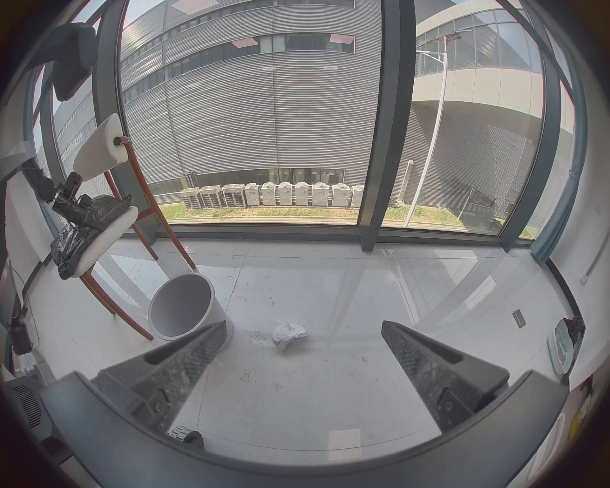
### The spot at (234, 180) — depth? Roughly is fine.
84 cm

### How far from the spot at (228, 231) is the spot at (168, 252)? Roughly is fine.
44 cm

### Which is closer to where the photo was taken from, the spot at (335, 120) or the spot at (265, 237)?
the spot at (335, 120)

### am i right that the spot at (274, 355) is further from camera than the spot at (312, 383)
yes

